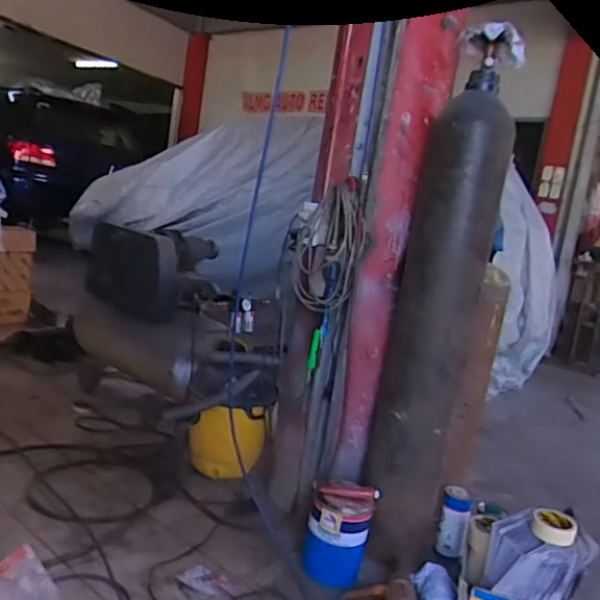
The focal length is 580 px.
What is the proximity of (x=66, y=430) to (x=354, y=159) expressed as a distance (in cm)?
155.4

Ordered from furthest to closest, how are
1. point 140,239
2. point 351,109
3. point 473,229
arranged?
1. point 140,239
2. point 351,109
3. point 473,229

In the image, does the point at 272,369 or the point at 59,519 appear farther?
the point at 272,369

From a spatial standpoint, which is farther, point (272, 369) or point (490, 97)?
point (272, 369)

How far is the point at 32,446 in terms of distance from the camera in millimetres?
2172

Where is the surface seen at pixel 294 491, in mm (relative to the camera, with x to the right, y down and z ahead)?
(-18, 603, 1832)

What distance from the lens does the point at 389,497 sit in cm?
167.8

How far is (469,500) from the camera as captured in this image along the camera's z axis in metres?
1.770

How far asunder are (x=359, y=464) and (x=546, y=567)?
0.590 metres

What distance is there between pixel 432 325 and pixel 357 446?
481 millimetres

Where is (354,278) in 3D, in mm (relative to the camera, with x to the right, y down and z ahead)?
(151, -59, 1606)

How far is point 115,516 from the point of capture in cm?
174.7

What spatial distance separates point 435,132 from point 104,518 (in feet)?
4.859

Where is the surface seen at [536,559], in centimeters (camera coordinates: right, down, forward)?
(56.9, 62.4, 139.5)

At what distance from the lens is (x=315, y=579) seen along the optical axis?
1596mm

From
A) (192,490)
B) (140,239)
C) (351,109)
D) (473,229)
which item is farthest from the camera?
(140,239)

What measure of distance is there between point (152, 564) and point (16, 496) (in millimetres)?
540

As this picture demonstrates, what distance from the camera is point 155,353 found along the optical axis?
101.64 inches

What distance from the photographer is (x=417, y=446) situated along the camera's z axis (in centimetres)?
165.9

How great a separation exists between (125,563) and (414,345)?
3.142ft

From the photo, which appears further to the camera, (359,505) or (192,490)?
(192,490)

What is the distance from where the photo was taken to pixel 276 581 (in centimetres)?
158.4

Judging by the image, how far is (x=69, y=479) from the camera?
6.239 feet
